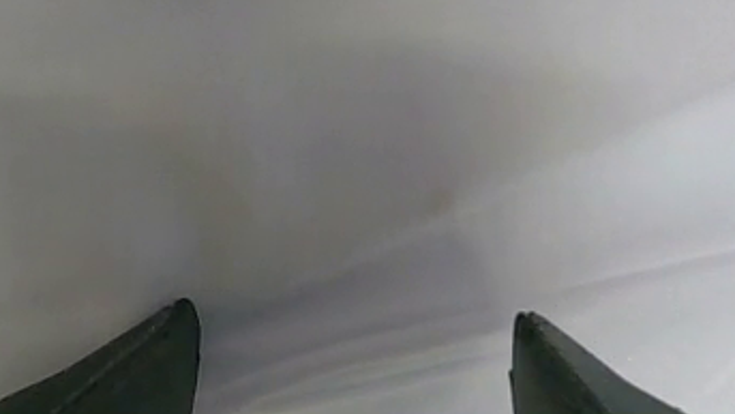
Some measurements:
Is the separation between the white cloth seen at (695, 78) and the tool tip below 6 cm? nope
